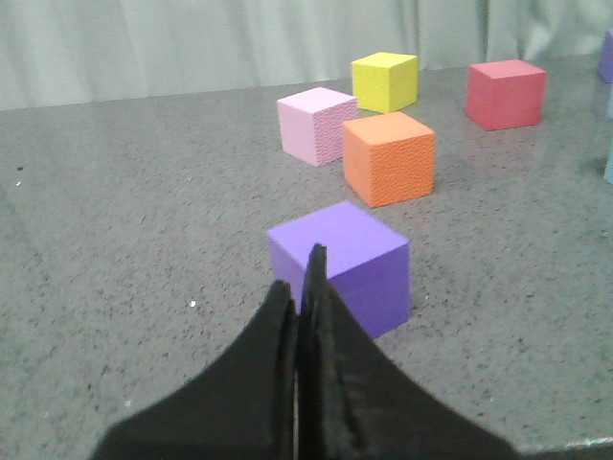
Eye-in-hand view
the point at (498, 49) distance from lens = 75.8 centimetres
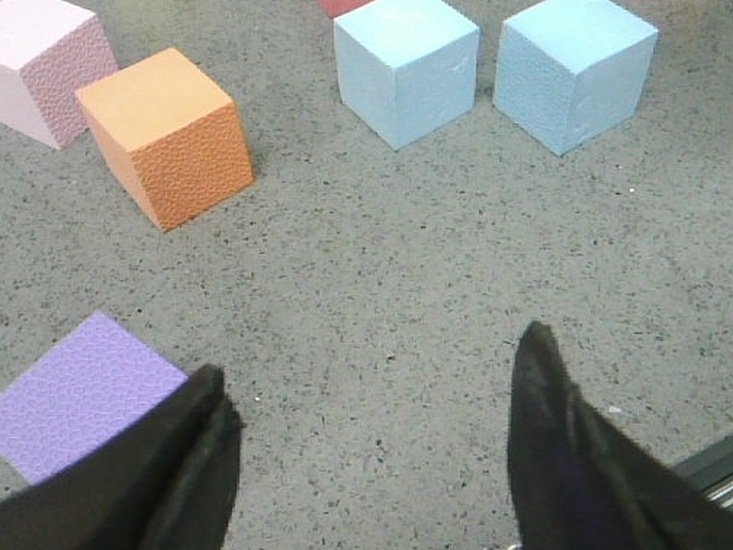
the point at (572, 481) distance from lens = 9.2 centimetres
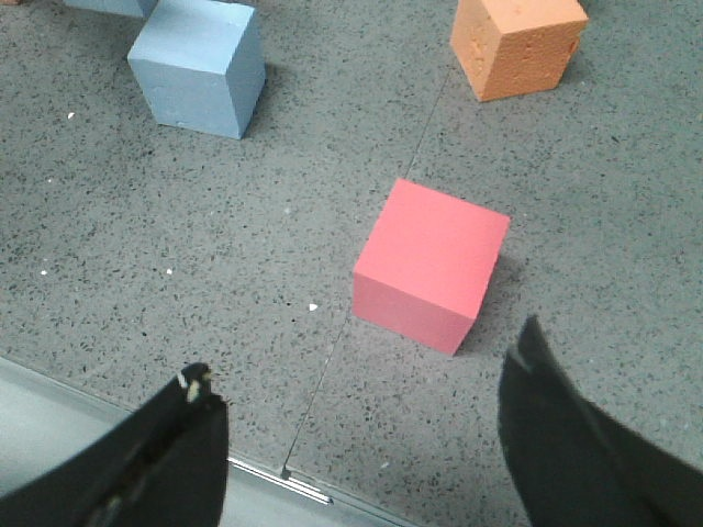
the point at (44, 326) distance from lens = 30.7 centimetres
